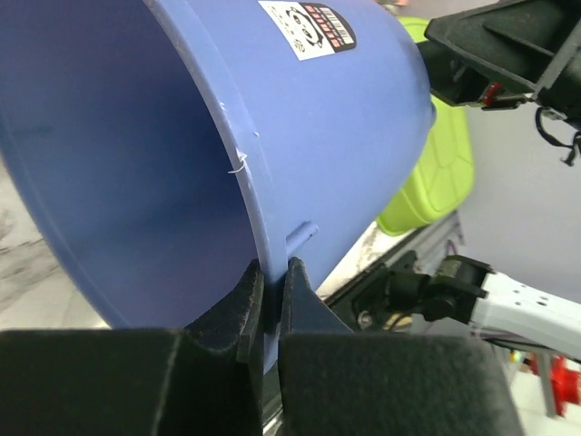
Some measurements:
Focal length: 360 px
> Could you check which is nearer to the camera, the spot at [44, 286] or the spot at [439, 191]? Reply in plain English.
That would be the spot at [44, 286].
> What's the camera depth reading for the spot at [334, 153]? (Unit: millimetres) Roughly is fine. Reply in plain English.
Depth: 154 mm.
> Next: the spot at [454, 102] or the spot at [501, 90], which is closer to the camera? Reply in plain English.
Closer: the spot at [501, 90]
